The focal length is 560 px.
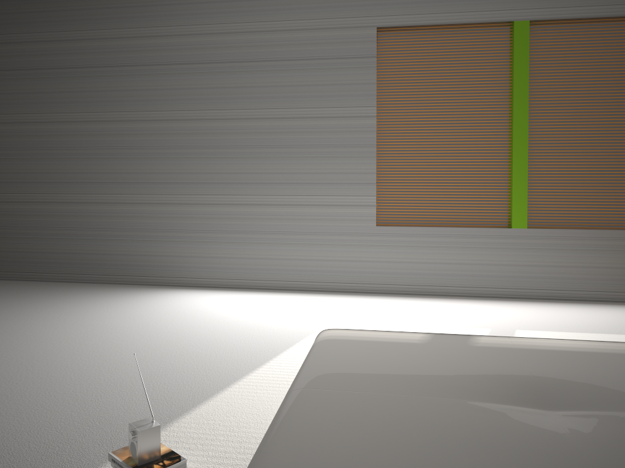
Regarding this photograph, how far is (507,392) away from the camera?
69.4 inches

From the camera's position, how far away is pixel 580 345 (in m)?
2.21

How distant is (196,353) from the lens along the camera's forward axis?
3.72 m

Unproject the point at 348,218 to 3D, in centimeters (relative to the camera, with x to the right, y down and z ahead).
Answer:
(36, -15, 549)

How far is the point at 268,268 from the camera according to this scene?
568cm

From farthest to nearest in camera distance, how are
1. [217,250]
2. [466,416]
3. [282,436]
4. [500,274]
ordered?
[217,250]
[500,274]
[466,416]
[282,436]

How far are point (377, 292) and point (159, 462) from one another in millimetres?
3582

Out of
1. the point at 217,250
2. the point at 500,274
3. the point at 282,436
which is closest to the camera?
the point at 282,436

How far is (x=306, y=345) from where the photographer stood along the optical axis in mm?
3901

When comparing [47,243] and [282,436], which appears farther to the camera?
[47,243]

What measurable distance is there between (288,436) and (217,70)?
4.71 meters

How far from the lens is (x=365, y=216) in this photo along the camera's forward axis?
5461mm

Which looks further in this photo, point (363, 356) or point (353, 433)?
point (363, 356)

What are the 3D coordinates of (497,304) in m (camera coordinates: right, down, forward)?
(1.67, 0.63, 5.11)

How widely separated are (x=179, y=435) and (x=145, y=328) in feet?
6.13

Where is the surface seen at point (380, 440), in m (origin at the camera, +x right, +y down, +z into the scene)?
(0.17, 0.52, 1.44)

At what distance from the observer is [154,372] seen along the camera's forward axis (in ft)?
11.1

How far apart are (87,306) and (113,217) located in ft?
4.02

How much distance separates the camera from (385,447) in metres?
1.40

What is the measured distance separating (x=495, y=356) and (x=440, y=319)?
255 cm

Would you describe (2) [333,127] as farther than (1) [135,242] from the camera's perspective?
No

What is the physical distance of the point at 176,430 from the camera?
2.64 m

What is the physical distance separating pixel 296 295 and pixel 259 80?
2166 millimetres
